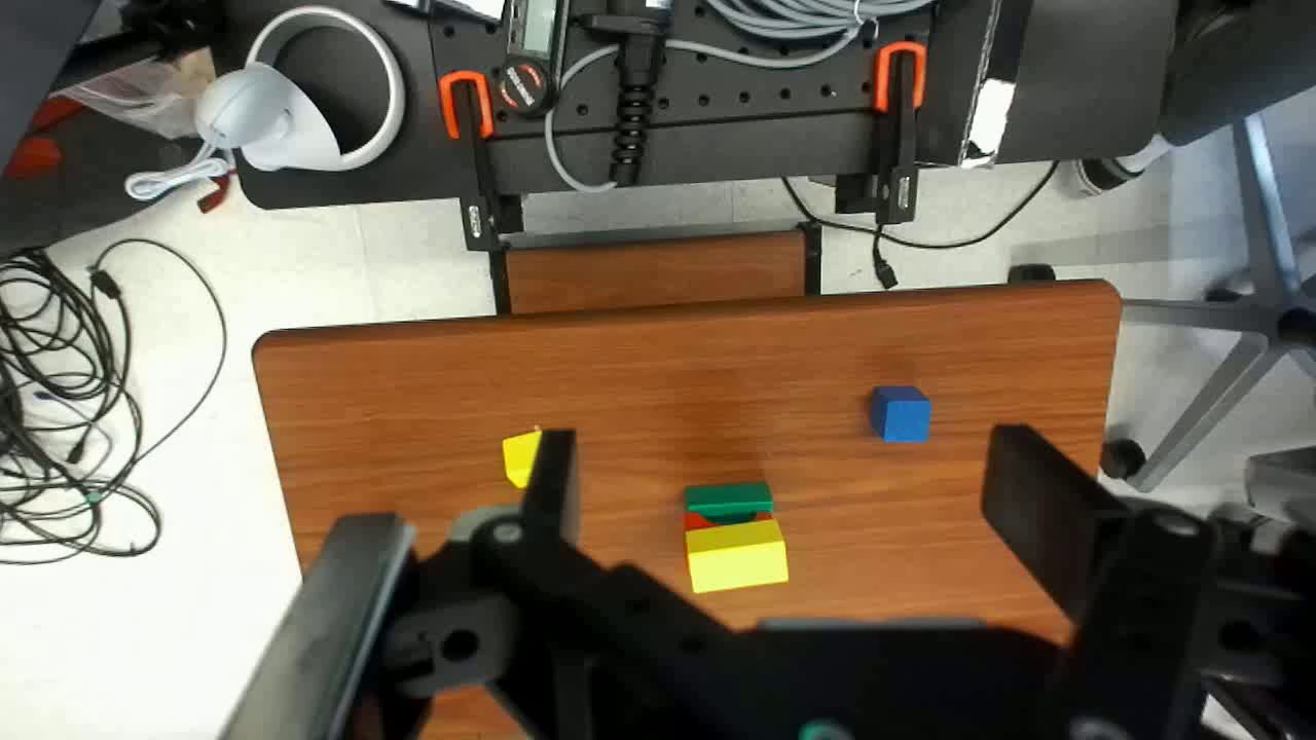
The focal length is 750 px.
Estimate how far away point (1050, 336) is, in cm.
52.1
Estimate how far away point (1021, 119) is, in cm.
51.7
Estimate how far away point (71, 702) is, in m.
1.524
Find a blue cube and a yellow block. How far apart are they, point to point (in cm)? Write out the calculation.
Blue cube: at (902, 407), depth ~ 50.2 cm
Yellow block: at (737, 551), depth ~ 48.7 cm
Offset in the image plane ~ 14.5 cm
Depth offset = 50.2 - 48.7 = 1.5 cm
Straight-line distance = sqrt(offset in the image plane**2 + depth offset**2) = sqrt(14.5**2 + 1.5**2) = 14.6 cm
